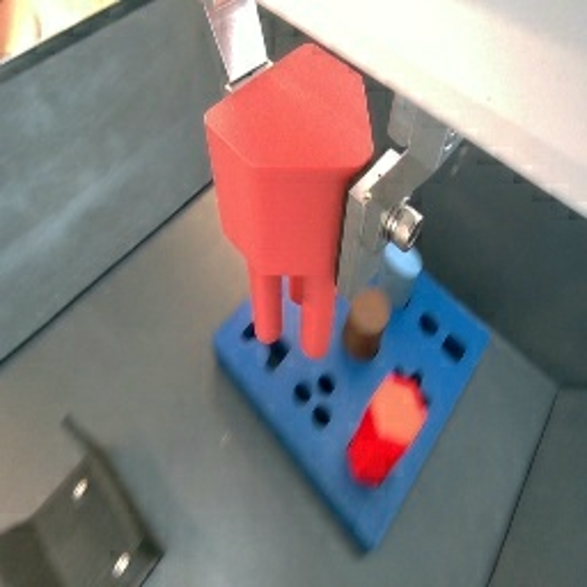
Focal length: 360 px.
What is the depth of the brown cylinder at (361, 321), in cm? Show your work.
True span: about 3.7 cm
Endpoints: (347, 317), (384, 329)
Span in pixels = sqrt((384 - 347)^2 + (329 - 317)^2) = 39 px
Depth = focal length * true span / span in pixels = 360 * 3.7 / 39 = 34.2 cm
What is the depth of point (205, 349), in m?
0.449
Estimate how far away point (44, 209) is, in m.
0.448
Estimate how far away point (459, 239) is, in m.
0.453
